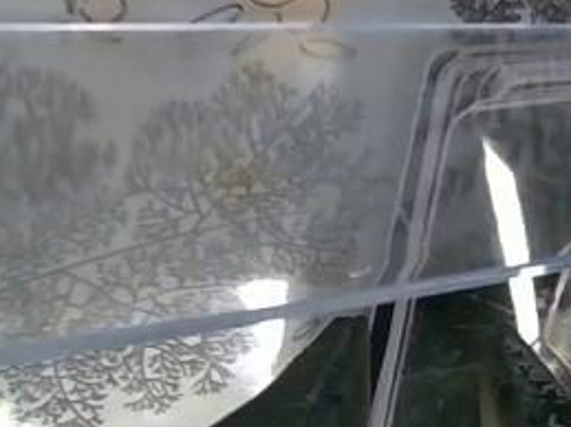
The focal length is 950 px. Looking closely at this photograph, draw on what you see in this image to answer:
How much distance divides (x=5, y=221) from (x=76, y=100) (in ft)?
0.067

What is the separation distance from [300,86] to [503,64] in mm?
35

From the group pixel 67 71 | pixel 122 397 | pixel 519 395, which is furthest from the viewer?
pixel 122 397

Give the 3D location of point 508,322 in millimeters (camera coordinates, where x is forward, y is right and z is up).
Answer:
(137, 33, -16)

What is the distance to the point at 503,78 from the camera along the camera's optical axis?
0.152 m

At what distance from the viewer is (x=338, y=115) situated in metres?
0.151

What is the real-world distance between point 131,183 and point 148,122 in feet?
0.034

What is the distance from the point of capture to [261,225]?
157 millimetres

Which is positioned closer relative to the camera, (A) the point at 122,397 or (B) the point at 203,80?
(B) the point at 203,80

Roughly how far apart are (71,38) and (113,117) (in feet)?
0.043

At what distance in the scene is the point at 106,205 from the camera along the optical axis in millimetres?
144

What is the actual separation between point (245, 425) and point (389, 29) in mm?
72

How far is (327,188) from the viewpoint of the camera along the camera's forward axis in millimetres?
159

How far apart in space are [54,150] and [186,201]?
22mm

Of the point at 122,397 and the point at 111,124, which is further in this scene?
the point at 122,397

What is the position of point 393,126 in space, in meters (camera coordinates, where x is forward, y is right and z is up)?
(0.156, 0.018, 0.014)

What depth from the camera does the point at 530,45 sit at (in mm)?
158

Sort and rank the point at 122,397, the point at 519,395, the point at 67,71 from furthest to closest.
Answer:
the point at 122,397
the point at 67,71
the point at 519,395

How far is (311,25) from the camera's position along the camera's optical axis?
0.461ft

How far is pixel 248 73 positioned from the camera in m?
0.141

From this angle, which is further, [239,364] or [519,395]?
[239,364]

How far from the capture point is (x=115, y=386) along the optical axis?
0.163 m

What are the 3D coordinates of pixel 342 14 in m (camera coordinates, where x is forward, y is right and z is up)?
(0.142, 0.009, 0.030)
